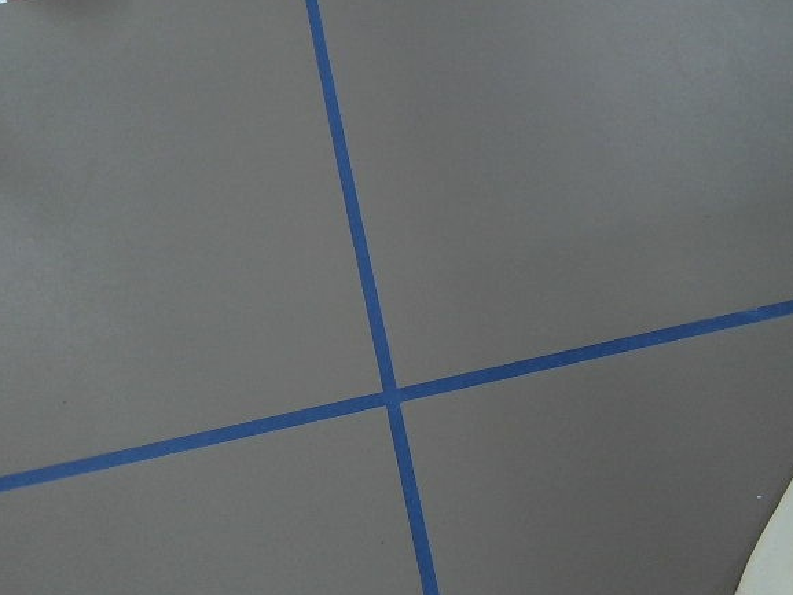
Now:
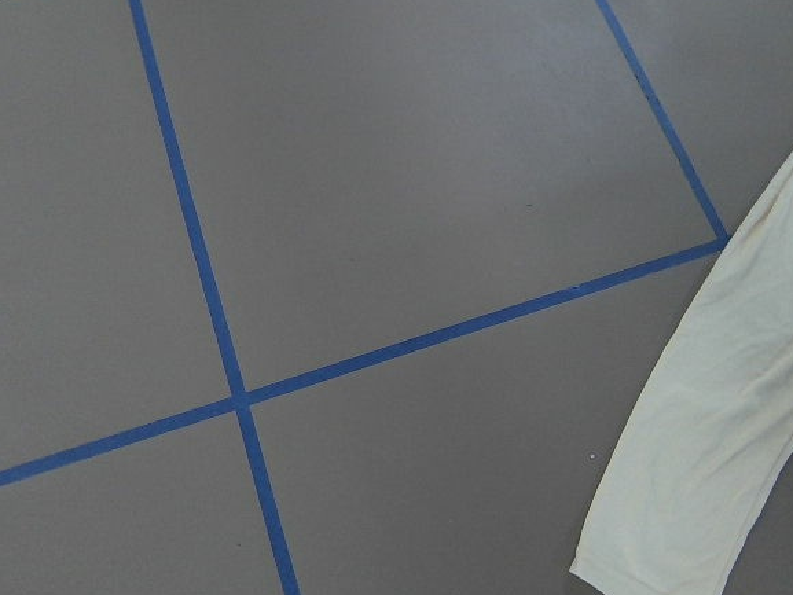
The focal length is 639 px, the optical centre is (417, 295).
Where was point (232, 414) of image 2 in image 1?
[383, 409]
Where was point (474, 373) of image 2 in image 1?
[635, 393]
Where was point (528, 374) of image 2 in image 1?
[694, 400]
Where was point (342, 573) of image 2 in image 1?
[485, 586]
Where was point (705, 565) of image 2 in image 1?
out of view
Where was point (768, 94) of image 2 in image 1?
out of view
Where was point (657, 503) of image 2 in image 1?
out of view
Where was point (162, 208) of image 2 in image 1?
[323, 192]
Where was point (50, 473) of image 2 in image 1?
[205, 449]
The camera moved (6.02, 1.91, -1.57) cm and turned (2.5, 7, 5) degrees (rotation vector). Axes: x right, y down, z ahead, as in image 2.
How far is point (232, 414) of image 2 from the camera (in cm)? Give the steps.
In image 1: (383, 409)
Lens distortion: small
With the camera's turn undone = (383, 409) rotated by (-2.5, -7, -5) degrees = (315, 446)
Shift in x = 315 - 232 = 83 px
Pixels from centre = 315 - 417 = -102 px
Depth = (focal length * move right - pixels from centre * move ahead) / shift = (639 * 6.02 - (-102) * (-1.57)) / 83 = (3846.78 - 160.14) / 83 = 3686.64 / 83 = 44.4 cm
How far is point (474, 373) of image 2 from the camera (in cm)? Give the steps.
In image 1: (635, 393)
Lens distortion: small
With the camera's turn undone = (635, 393) rotated by (-2.5, -7, -5) degrees = (561, 402)
Shift in x = 561 - 474 = 87 px
Pixels from centre = 561 - 417 = 144 px
Depth = (focal length * move right - pixels from centre * move ahead) / shift = (639 * 6.02 - 144 * (-1.57)) / 87 = (3846.78 - (-226.08)) / 87 = 4072.86 / 87 = 46.8 cm
